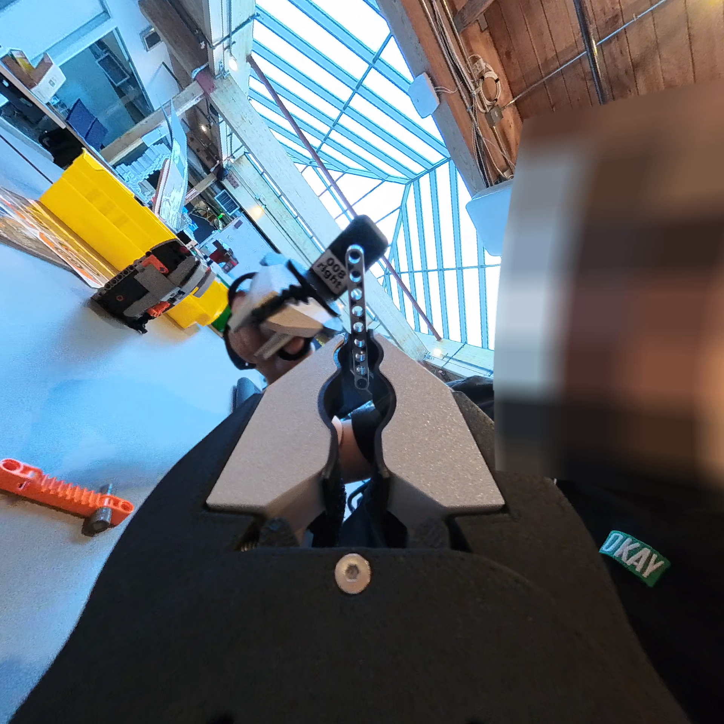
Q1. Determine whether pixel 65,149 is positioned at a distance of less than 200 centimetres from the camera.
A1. no

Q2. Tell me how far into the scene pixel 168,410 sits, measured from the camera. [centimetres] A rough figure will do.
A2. approx. 28 centimetres

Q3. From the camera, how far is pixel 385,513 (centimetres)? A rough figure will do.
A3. approx. 34 centimetres

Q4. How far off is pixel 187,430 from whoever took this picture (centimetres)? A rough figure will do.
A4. approx. 28 centimetres

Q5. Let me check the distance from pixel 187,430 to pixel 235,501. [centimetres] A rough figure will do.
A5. approx. 26 centimetres

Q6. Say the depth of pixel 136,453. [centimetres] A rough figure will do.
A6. approx. 20 centimetres

